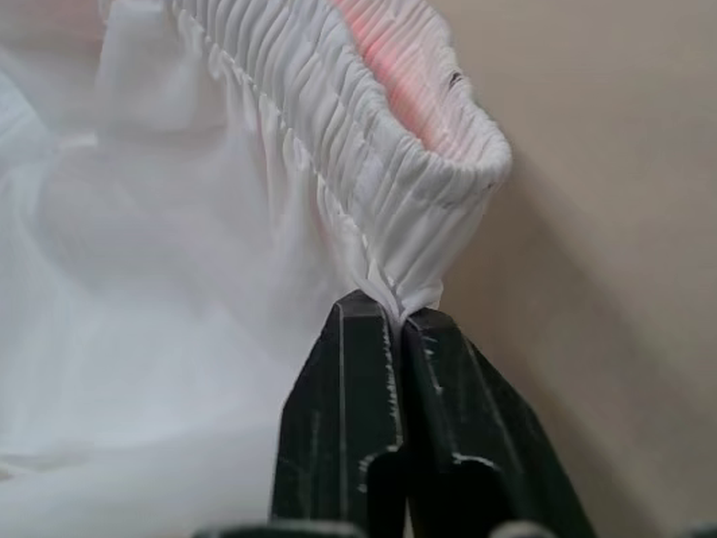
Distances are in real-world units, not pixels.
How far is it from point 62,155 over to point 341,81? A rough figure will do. 16 centimeters
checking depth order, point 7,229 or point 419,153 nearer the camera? point 419,153
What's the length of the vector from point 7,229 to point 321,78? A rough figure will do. 18 centimeters
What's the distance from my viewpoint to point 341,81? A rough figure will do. 9 centimeters
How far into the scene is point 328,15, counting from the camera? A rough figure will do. 9 centimeters
